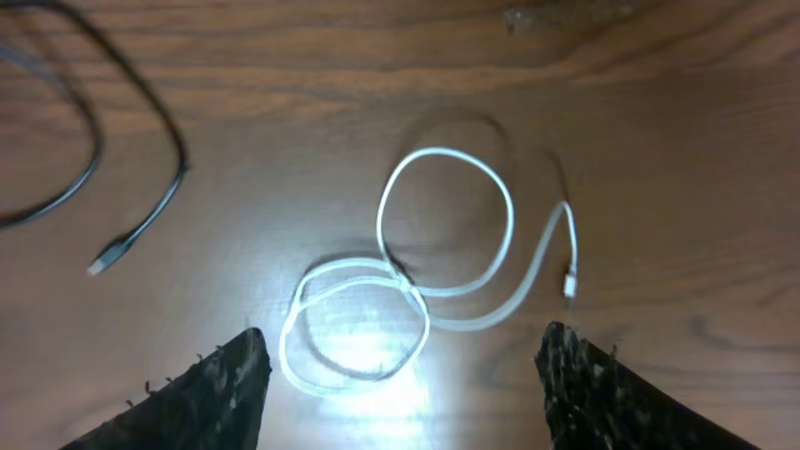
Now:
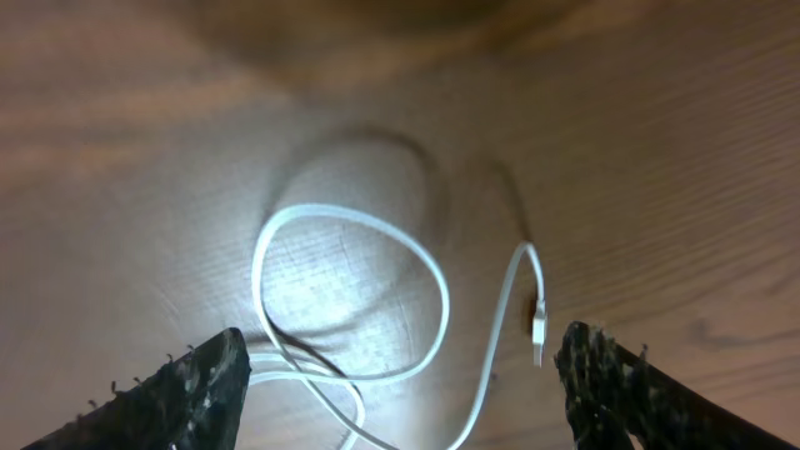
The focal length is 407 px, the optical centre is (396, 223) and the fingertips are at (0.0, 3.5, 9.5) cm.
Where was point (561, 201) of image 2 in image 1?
[595, 190]
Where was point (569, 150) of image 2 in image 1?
[603, 155]
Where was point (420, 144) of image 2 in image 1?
[505, 131]
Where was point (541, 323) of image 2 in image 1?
[573, 281]
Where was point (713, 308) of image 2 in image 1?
[711, 307]
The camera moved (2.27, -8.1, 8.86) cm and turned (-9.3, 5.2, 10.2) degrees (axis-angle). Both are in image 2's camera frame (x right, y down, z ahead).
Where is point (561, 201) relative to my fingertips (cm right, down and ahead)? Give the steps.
Match in image 1: (595, 190)
Lens distortion: small
Without the rotation = (595, 190) rotated by (9.3, -5.2, -10.2) degrees = (542, 93)
Shift in y = 93 - 201 = -108 px
Pixels from centre = 93 - 223 = -130 px
Depth = (focal length × move down - pixels from centre × move ahead) / shift = (407 × (-8.1) - (-130) × 8.86) / (-108) = (-3296.7 - (-1151.8)) / (-108) = -2144.9 / (-108) = 19.9 cm
Right of the camera = (x - centre x) × depth / focal length = (561 - 396) × 19.9 / 407 = 8.1 cm
Down from the camera = (y - centre y) × depth / focal length = (201 - 223) × 19.9 / 407 = -1.1 cm
Offset = (right, down, depth) - fingertips = (8.1, -1.1, 19.9) - (0.0, 3.5, 9.5) = (8.1, -4.6, 10.4) cm
Between the fingers? no
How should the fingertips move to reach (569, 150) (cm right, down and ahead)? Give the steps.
Match in image 1: (603, 155)
Lens distortion: small
Without the rotation = (603, 155) rotated by (9.3, -5.2, -10.2) degrees = (546, 56)
Shift in y = 56 - 150 = -94 px
Pixels from centre = 56 - 223 = -167 px
Depth = (focal length × move down - pixels from centre × move ahead) / shift = (407 × (-8.1) - (-167) × 8.86) / (-94) = (-3296.7 - (-1479.62)) / (-94) = -1817.08 / (-94) = 19.3 cm
Right of the camera = (x - centre x) × depth / focal length = (569 - 396) × 19.3 / 407 = 8.2 cm
Down from the camera = (y - centre y) × depth / focal length = (150 - 223) × 19.3 / 407 = -3.5 cm
Offset = (right, down, depth) - fingertips = (8.2, -3.5, 19.3) - (0.0, 3.5, 9.5) = (8.2, -7.0, 9.8) cm
Between the fingers? no
